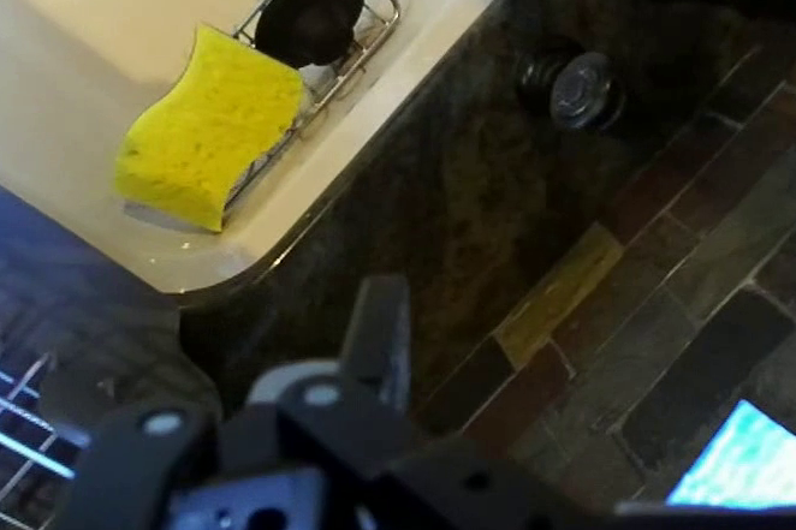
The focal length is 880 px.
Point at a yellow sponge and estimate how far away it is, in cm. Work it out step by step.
Location: (214, 124)
Opposite edges: (156, 207), (260, 53)
Size in the image = sqrt((260 - 156)^2 + (207 - 53)^2) = 186 px
Actual size ≈ 11.5 cm
Distance from the camera = focal length * actual size / size in the image = 880 * 11.5 / 186 = 54.4 cm
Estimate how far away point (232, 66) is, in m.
0.532
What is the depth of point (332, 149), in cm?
53.5
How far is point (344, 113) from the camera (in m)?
0.550
